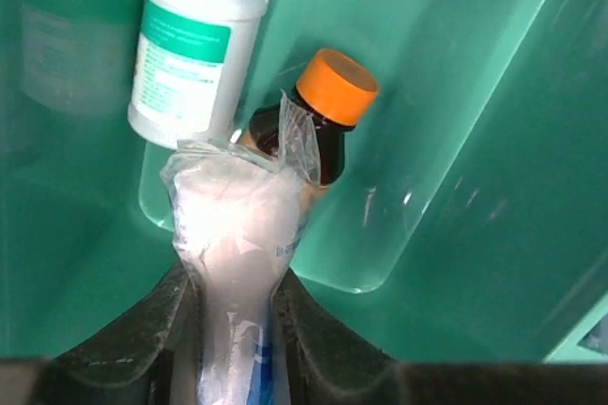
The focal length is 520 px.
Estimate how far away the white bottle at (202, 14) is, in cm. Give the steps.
Real span ≈ 4.1 cm
Edge pixels: (145, 7), (258, 21)
Apparent span = √((258 − 145)² + (21 − 7)²) = 114 px
Depth = focal length × real span / apparent span = 520 × 4.1 / 114 = 18.7 cm
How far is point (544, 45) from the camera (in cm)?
18.8
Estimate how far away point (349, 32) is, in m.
0.213
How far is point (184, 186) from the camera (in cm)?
12.4
